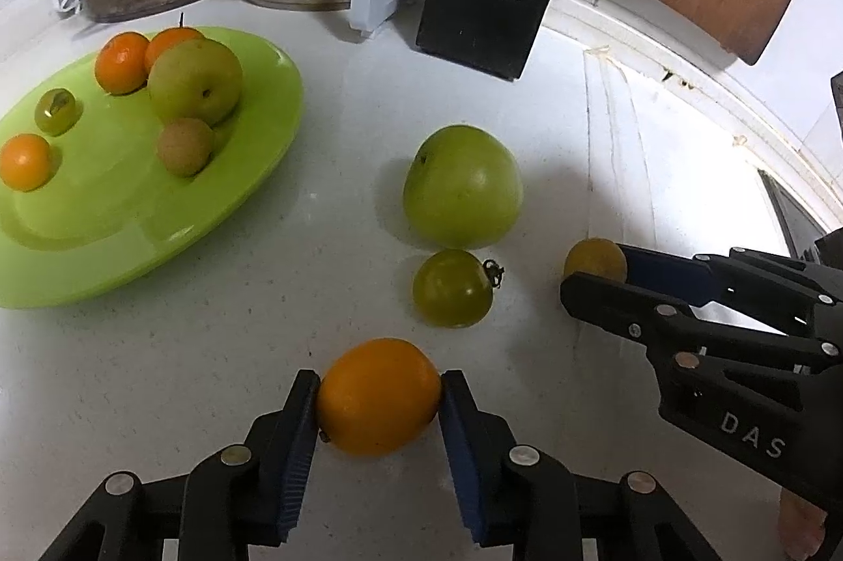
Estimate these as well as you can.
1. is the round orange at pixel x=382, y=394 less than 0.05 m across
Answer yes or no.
yes
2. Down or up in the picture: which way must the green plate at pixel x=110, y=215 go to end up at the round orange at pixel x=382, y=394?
down
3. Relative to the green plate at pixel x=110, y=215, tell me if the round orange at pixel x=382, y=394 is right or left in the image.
right
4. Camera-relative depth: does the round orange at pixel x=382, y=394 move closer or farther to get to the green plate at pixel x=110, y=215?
farther
